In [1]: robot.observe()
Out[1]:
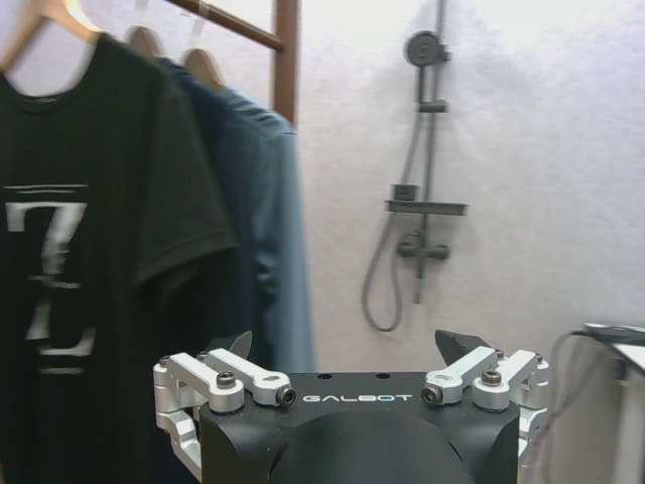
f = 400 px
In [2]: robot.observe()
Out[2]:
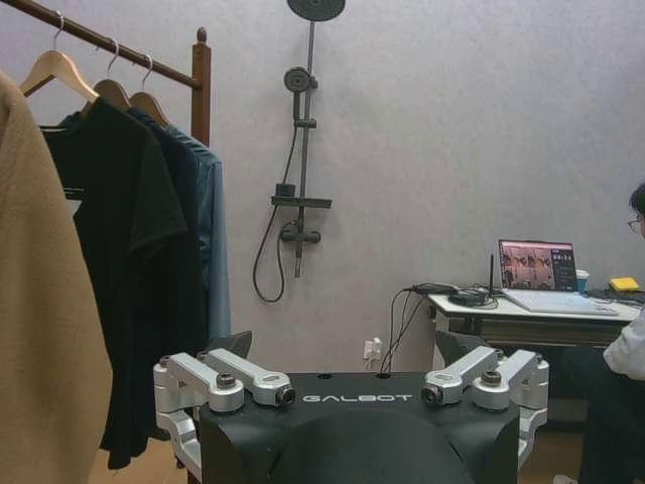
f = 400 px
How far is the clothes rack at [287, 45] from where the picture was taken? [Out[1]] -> 0.77 m
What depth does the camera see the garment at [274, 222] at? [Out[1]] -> 0.50 m
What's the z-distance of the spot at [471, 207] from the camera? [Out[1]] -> 1.47 m
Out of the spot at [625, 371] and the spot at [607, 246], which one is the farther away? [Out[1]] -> the spot at [607, 246]
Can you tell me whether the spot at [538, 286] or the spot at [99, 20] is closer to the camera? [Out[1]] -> the spot at [538, 286]
